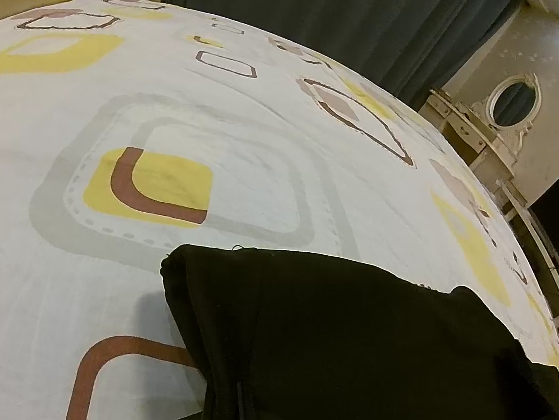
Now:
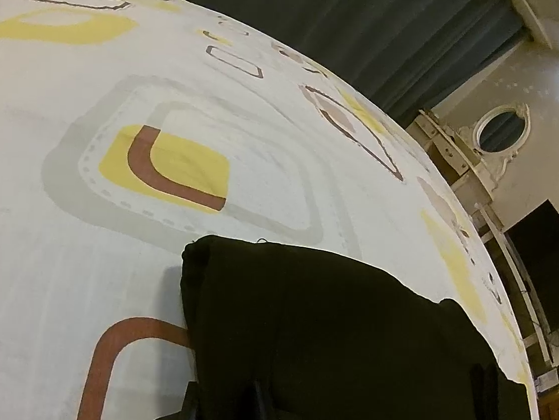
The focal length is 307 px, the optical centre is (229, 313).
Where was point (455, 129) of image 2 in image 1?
[467, 106]
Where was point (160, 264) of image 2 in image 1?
[136, 285]
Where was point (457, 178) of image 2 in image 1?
[475, 156]
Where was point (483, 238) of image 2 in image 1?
[507, 216]
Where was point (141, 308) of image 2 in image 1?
[119, 327]
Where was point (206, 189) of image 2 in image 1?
[187, 203]
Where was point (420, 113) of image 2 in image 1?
[431, 93]
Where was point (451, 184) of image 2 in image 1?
[469, 163]
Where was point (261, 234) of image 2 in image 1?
[238, 241]
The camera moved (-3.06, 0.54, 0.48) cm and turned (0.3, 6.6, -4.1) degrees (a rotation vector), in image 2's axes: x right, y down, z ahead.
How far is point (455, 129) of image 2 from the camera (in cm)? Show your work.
Match in image 1: (467, 106)
Lens distortion: too large to triangulate
Depth by eye ≈ 206.3 cm
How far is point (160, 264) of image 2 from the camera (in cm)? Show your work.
Match in image 1: (136, 285)
Lens distortion: small
Without the rotation = (136, 285) rotated by (-0.3, -6.6, 4.1) degrees = (98, 277)
Disparity in x = 98 - 160 = -62 px
Pixels from centre = 98 - 229 = -131 px
Depth = (focal length × move right - pixels from centre × move ahead) / disparity = (307 × (-3.06) - (-131) × 0.48) / (-62) = (-939.42 - (-62.88)) / (-62) = -876.54 / (-62) = 14.1 cm
